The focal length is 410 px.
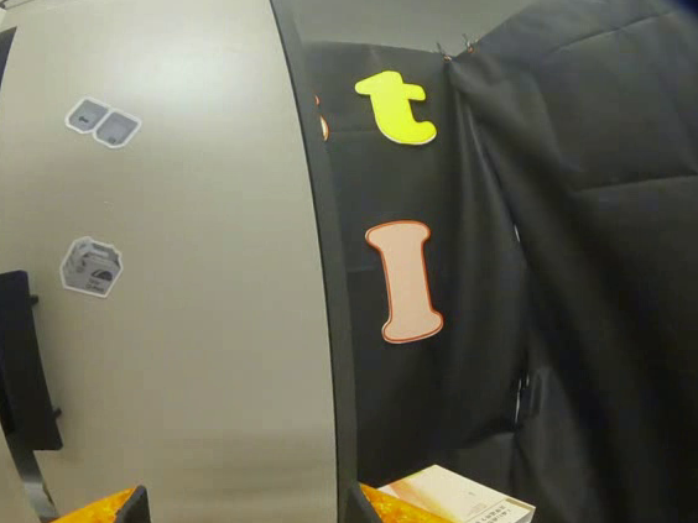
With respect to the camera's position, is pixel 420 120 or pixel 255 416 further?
pixel 420 120

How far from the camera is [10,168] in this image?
191mm

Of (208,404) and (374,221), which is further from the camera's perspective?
(374,221)

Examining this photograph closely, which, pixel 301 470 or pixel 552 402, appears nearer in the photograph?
pixel 301 470

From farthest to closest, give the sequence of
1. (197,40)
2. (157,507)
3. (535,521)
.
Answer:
1. (535,521)
2. (197,40)
3. (157,507)

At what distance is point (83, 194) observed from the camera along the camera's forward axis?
0.699 feet

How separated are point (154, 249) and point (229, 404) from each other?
13.1cm

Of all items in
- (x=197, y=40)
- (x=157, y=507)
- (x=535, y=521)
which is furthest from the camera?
(x=535, y=521)

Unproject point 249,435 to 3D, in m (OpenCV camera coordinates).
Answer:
(-0.066, 0.138, 0.243)

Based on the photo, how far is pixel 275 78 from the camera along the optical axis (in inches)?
10.81

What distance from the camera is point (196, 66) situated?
9.91 inches

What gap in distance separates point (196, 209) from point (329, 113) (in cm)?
75.3

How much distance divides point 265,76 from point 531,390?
3.078ft

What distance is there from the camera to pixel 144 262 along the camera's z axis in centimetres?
22.6

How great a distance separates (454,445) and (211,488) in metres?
0.810

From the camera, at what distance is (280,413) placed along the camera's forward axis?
25.2cm

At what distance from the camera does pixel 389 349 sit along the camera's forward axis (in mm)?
834

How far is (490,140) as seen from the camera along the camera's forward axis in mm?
942

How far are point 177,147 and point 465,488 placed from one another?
2.373ft

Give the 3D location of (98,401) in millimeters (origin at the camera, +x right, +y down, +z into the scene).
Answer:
(-163, 102, 204)

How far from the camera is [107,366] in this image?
0.688ft

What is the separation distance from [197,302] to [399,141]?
2.696ft

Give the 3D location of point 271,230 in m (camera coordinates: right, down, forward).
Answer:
(-0.051, -0.024, 0.261)
